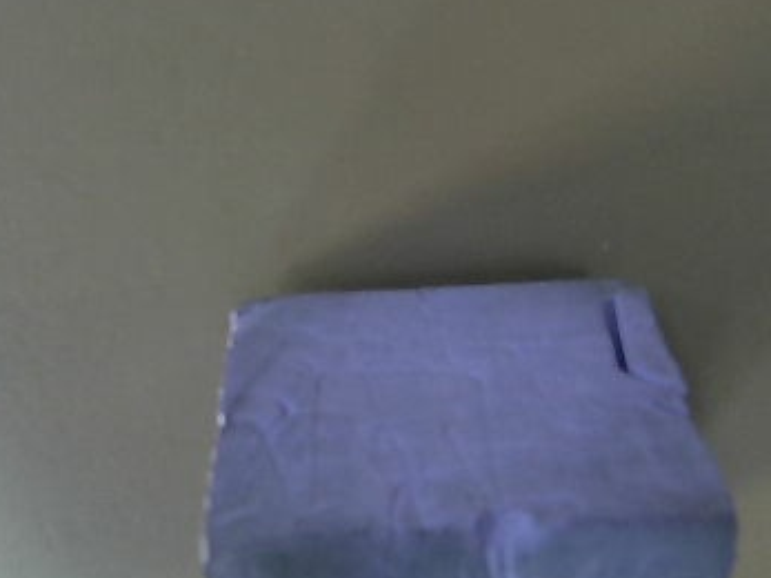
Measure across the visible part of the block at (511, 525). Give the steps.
True size ≈ 6.2 cm
Endpoints: (207, 525), (734, 525)
Apparent size = 734 - 207 = 527 px
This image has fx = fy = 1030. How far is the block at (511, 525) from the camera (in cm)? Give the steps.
Depth = focal length · true size / apparent size = 1030 · 6.2 / 527 = 12.1 cm
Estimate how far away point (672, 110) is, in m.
0.159
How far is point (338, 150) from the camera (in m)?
0.160
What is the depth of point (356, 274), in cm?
16.9
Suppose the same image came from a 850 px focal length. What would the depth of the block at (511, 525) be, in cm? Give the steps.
Depth = focal length · true size / apparent size = 850 · 6.2 / 527 = 10.0 cm
